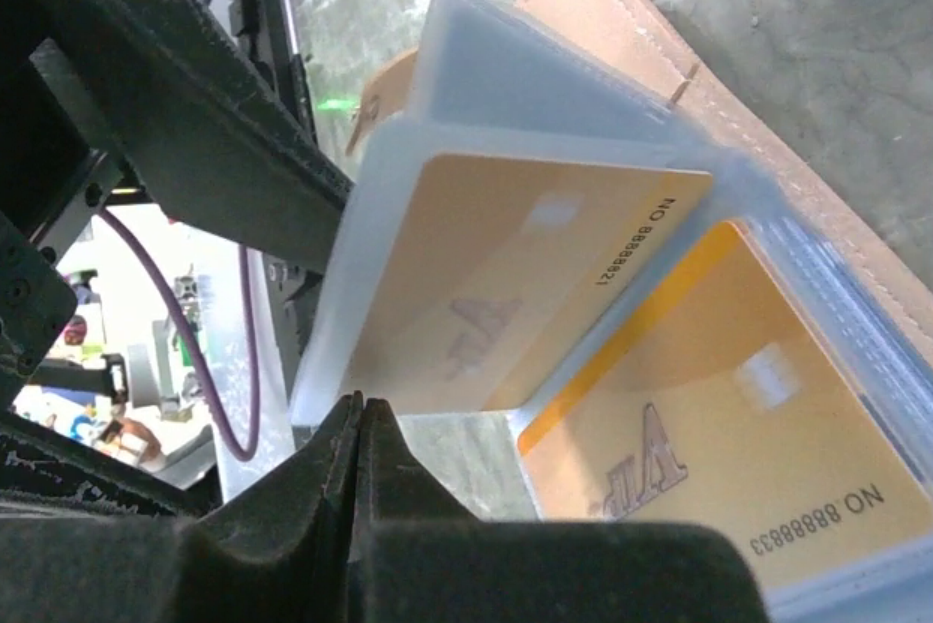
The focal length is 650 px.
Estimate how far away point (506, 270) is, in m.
0.118
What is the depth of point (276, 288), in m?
0.413
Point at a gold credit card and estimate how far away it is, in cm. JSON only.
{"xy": [710, 428], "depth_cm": 11.7}
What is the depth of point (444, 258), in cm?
11.1
